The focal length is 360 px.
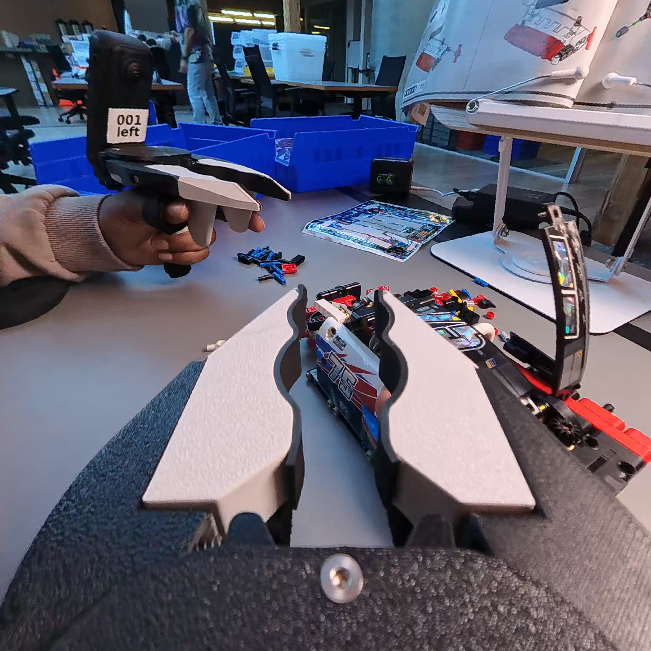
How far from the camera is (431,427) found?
0.075 meters

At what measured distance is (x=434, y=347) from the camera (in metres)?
0.099

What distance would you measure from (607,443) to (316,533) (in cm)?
14.9

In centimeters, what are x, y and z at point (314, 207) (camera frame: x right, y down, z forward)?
(-1.6, -20.0, 61.6)

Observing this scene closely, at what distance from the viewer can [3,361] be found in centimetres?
29.5

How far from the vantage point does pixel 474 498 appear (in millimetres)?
62

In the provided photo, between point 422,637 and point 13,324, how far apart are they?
408mm

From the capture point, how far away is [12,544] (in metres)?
0.183

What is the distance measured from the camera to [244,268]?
0.427 m

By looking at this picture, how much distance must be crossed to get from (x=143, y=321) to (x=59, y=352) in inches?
2.59

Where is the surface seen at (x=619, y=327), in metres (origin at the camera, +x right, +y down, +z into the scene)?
(0.276, 0.003, 0.322)

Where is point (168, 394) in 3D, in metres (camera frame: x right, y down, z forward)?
(-0.036, 0.016, 0.087)

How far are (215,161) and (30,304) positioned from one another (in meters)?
0.211

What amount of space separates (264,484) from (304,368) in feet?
0.711

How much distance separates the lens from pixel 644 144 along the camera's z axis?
27.3cm

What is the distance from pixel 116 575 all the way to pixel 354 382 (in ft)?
0.582

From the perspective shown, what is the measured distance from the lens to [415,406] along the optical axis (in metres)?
0.081

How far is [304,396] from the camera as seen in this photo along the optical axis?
0.855 ft
